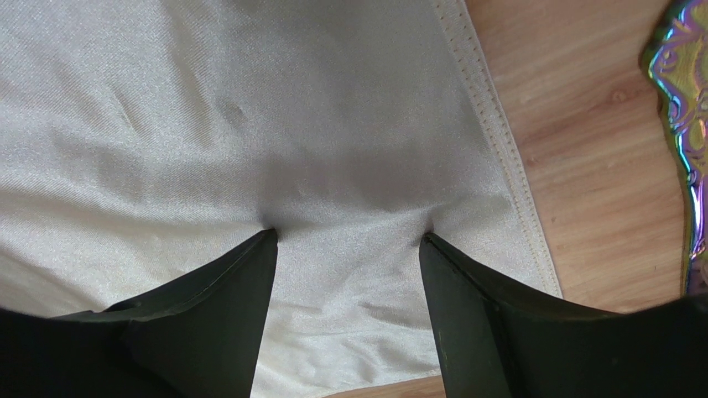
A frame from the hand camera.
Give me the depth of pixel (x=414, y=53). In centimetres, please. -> 10.1
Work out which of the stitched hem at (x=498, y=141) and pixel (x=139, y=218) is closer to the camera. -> stitched hem at (x=498, y=141)
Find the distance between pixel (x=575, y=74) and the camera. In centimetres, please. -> 10.2
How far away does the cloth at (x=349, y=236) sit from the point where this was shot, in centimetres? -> 15.1
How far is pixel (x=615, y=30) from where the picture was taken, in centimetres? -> 9.4
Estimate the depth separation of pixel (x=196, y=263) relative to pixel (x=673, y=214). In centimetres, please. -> 3.4
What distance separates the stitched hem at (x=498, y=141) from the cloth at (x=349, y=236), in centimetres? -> 6.9
